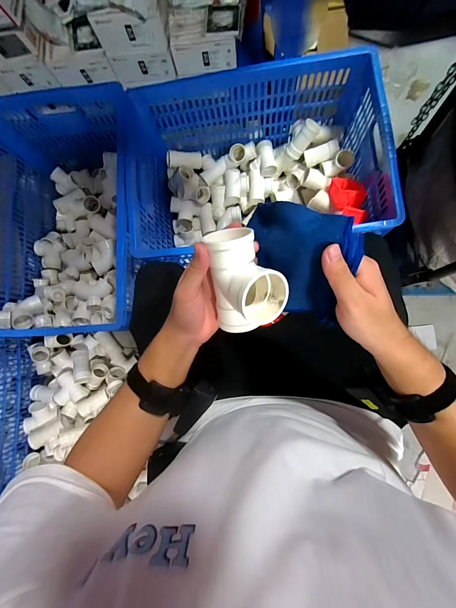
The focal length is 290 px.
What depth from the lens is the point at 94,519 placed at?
0.251 meters

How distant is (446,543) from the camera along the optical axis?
0.204m

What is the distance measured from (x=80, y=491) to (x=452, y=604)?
0.998ft

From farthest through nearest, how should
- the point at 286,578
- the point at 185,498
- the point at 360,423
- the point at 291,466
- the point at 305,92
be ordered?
the point at 305,92
the point at 360,423
the point at 291,466
the point at 185,498
the point at 286,578

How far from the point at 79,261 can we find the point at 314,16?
1147 mm

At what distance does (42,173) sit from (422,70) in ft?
4.589

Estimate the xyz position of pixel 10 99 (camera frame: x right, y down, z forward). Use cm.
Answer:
(-64.0, -60.1, 86.2)

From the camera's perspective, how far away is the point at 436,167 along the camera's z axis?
2.416ft

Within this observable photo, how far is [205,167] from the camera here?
102.8 cm

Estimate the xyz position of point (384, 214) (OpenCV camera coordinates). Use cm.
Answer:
(39.7, -22.8, 74.3)

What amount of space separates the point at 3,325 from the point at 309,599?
94.3cm

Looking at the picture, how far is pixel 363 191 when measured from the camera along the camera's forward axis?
84.3 centimetres

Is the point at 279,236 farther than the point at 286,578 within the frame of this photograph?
Yes

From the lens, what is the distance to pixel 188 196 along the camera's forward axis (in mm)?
1024

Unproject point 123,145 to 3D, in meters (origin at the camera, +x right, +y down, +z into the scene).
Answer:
(-0.266, -0.404, 0.747)

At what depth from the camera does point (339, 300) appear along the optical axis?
273 mm

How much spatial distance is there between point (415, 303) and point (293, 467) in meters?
0.954

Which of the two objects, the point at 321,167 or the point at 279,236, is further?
the point at 321,167

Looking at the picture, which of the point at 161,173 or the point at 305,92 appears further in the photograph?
the point at 161,173

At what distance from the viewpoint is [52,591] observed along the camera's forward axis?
17.4cm

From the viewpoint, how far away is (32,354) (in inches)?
40.80

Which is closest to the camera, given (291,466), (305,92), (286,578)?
(286,578)

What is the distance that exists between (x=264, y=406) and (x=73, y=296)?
2.680ft
